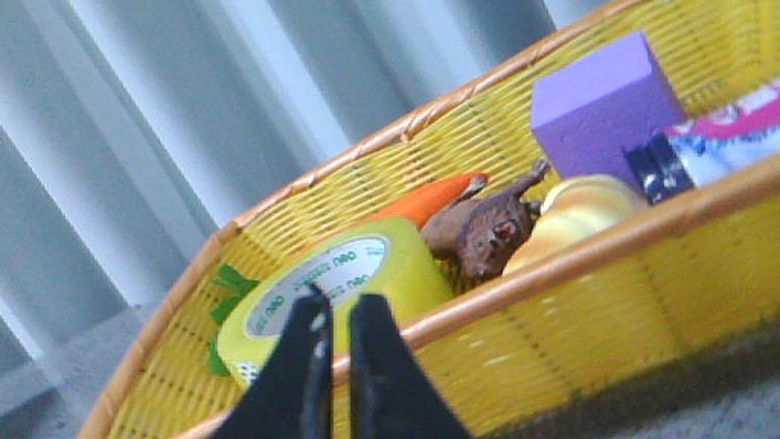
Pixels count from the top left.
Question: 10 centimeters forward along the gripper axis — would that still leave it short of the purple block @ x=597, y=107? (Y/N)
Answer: Y.

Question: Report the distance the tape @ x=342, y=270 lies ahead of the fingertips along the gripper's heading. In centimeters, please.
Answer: 24.7 centimeters.

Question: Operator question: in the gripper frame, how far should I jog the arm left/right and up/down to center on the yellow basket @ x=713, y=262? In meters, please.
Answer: 0.112 meters right and 0.038 meters down.

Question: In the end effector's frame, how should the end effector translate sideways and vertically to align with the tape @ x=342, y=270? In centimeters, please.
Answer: 0.8 centimeters right and 13.0 centimeters down.

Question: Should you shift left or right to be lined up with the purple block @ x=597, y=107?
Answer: Right.

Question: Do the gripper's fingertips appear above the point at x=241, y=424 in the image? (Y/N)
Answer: Y.

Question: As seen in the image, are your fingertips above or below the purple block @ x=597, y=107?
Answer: Below.

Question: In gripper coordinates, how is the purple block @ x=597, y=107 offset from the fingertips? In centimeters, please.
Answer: 12.6 centimeters right, 3.5 centimeters down and 22.9 centimeters forward.

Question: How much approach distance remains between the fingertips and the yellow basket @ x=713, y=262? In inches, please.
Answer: 3.6 inches.

